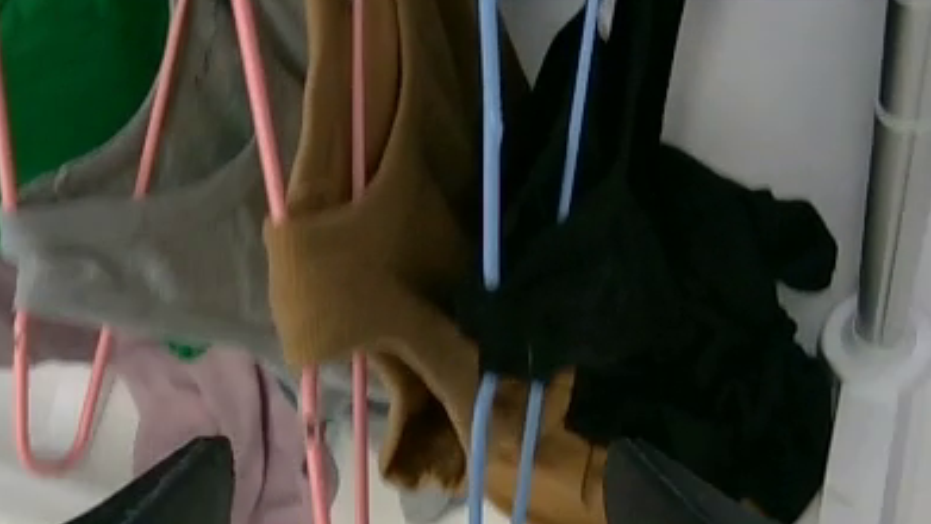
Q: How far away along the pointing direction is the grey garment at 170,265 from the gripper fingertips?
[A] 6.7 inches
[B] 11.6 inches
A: [A]
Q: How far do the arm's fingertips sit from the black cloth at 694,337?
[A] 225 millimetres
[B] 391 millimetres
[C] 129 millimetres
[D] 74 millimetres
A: [B]
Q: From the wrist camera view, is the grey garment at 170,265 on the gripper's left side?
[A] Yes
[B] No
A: [A]
